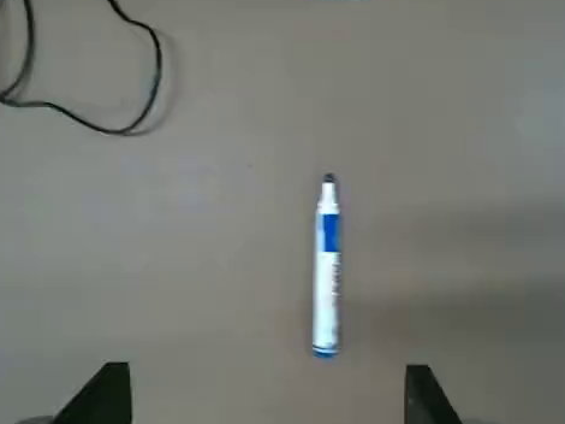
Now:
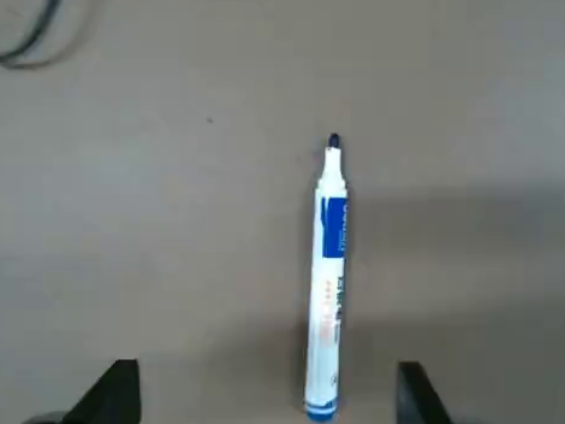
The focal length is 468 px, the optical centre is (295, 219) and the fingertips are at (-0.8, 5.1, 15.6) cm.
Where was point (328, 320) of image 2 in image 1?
[328, 292]
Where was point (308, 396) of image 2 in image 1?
[315, 342]
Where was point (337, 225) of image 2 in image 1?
[331, 232]
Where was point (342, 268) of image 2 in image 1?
[337, 259]
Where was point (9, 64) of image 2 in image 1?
[123, 134]
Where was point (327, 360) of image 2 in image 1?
[329, 318]
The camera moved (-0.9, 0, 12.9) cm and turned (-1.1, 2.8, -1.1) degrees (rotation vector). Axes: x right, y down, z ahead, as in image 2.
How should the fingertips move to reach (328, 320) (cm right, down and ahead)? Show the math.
In image 1: (328, 292)
Lens distortion: small
Corrected for the turn = (328, 292) rotated by (1.1, -2.8, 1.1) degrees = (304, 283)
Shift in y = 283 - 320 = -37 px
Pixels from centre = 283 - 219 = 64 px
Depth = (focal length * move down - pixels from centre * move ahead) / shift = (468 * 0 - 64 * 12.9) / (-37) = (0 - 825.6) / (-37) = -825.6 / (-37) = 22.3 cm
Right of the camera = (x - centre x) * depth / focal length = (328 - 295) * 22.3 / 468 = 1.6 cm
Down from the camera = (y - centre y) * depth / focal length = (320 - 219) * 22.3 / 468 = 4.8 cm
From the fingertips = (right, down, depth) - fingertips = (1.6, 4.8, 22.3) - (-0.8, 5.1, 15.6) = (2.4, -0.3, 6.7) cm
If I closed now, would that point be between the fingertips? no
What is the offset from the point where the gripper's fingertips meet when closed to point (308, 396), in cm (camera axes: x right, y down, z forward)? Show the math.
In image 1: (315, 342)
Lens distortion: small
Corrected for the turn = (315, 342) rotated by (1.1, -2.8, 1.1) degrees = (290, 332)
Shift in y = 332 - 396 = -64 px
Pixels from centre = 332 - 219 = 113 px
Depth = (focal length * move down - pixels from centre * move ahead) / shift = (468 * 0 - 113 * 12.9) / (-64) = (0 - 1457.7) / (-64) = -1457.7 / (-64) = 22.8 cm
Right of the camera = (x - centre x) * depth / focal length = (308 - 295) * 22.8 / 468 = 0.6 cm
Down from the camera = (y - centre y) * depth / focal length = (396 - 219) * 22.8 / 468 = 8.6 cm
From the fingertips = (right, down, depth) - fingertips = (0.6, 8.6, 22.8) - (-0.8, 5.1, 15.6) = (1.4, 3.5, 7.2) cm
If I closed now, would that point be between the fingertips? no
